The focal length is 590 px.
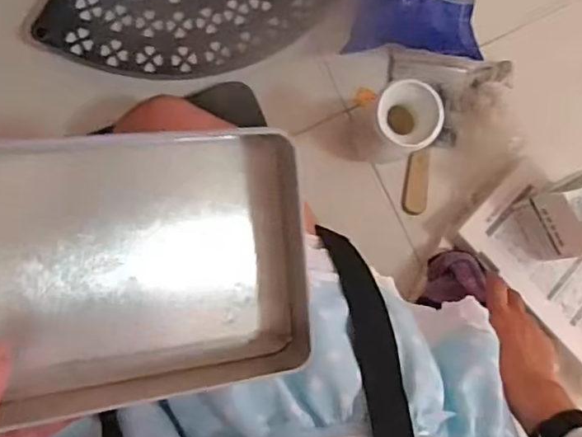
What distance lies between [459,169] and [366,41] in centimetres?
18.2

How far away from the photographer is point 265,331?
13.79 inches

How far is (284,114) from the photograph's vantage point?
0.698 m

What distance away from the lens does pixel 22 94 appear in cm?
72.6

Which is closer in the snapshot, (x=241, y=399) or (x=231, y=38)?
(x=241, y=399)

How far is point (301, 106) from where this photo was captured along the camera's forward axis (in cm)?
69.7

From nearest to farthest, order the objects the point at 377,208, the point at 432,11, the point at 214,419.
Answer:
the point at 214,419 < the point at 432,11 < the point at 377,208

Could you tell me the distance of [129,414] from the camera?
414mm

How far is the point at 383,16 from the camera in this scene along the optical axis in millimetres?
669

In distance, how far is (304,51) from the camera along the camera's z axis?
27.22 inches

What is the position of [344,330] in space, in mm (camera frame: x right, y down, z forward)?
(39, 81, 425)

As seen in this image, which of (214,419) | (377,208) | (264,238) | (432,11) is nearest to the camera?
(264,238)

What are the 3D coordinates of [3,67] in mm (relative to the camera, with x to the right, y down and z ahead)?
(-312, -165, 692)

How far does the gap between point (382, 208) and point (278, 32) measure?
23.7 centimetres

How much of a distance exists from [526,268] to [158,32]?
1.634 ft

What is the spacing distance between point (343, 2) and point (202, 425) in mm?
483

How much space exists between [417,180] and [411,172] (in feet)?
0.038

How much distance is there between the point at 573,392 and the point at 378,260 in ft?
0.958

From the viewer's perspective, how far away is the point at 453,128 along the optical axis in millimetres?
691

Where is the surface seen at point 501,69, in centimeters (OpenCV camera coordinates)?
(25.2, -17.7, 69.7)

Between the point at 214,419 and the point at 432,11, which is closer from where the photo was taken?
the point at 214,419

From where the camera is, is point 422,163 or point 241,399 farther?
point 422,163

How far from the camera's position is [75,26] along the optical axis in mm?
688
